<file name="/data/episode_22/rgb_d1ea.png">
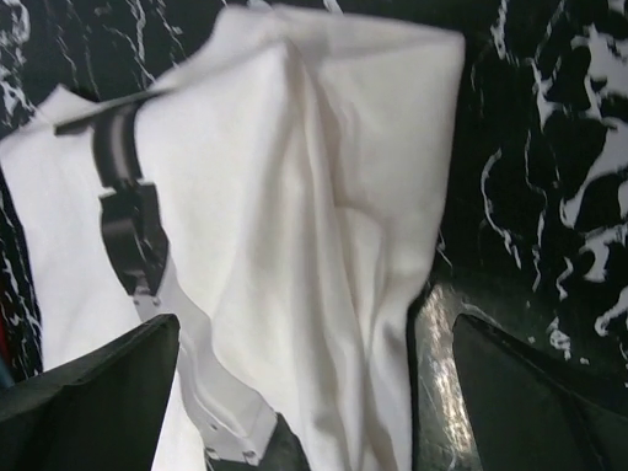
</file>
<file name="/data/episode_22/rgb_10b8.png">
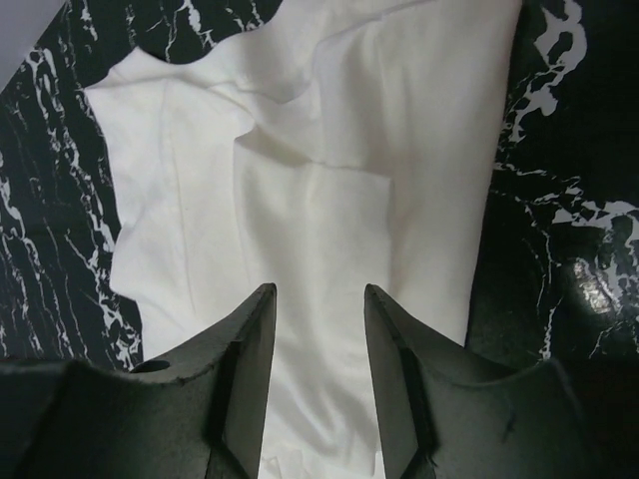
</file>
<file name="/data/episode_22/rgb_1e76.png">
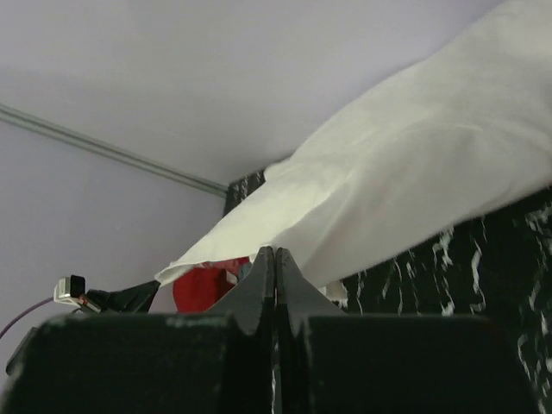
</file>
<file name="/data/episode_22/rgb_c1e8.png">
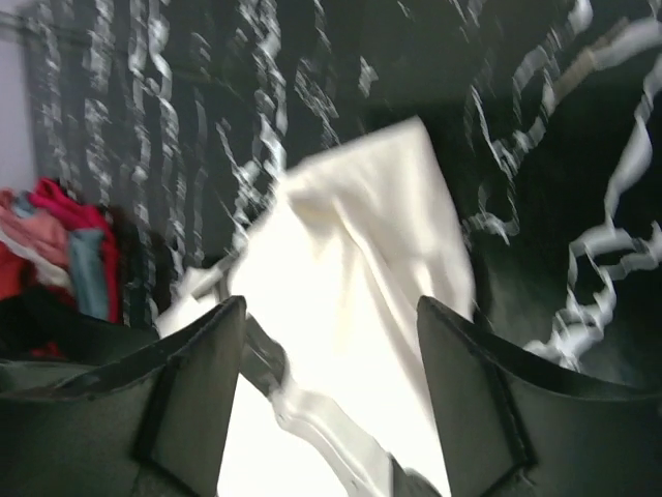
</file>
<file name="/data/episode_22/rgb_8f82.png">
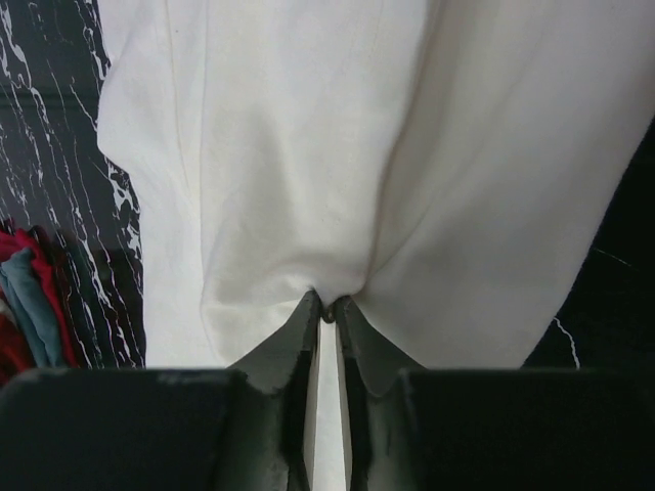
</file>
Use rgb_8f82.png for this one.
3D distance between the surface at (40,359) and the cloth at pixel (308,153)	45 cm
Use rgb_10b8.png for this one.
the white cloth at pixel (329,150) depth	18 cm
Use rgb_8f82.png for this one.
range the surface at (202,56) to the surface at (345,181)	8 cm
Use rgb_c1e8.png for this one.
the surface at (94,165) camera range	46 cm
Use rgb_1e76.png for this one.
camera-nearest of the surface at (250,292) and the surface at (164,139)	The surface at (250,292)
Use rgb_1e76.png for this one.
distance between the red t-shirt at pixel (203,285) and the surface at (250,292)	74 cm
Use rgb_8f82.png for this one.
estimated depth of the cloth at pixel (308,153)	14 cm
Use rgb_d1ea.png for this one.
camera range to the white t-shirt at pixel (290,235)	18 cm
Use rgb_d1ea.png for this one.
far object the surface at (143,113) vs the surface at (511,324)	The surface at (143,113)
